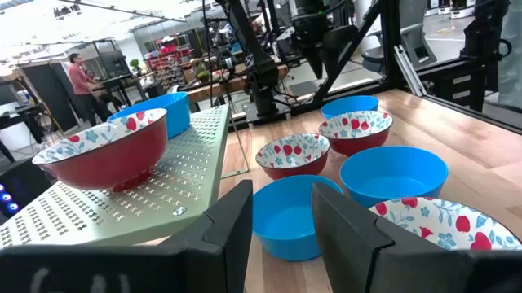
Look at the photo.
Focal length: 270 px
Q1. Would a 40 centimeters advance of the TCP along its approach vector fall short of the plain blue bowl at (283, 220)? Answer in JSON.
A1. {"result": false}

